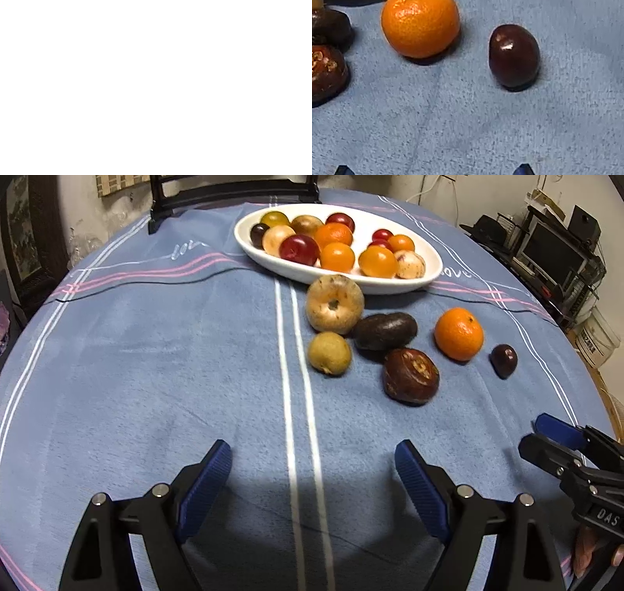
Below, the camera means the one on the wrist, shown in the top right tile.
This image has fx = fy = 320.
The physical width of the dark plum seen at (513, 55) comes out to 26 mm.
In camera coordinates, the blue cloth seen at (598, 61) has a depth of 158 mm.
